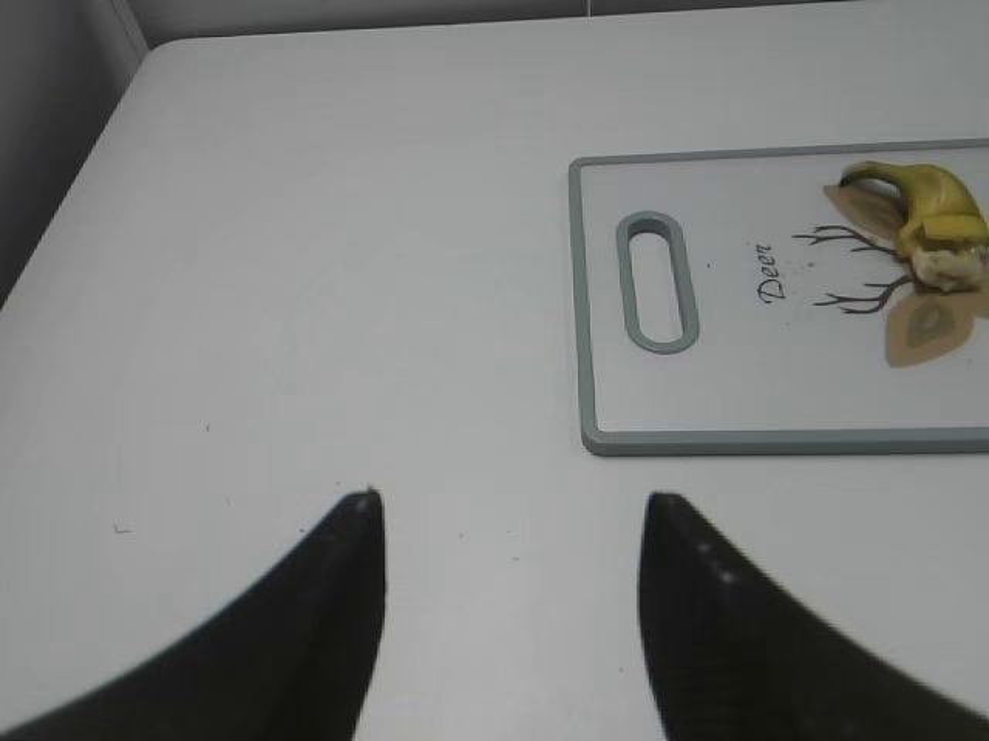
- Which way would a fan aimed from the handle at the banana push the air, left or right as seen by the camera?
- Right
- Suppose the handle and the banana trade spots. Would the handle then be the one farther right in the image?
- Yes
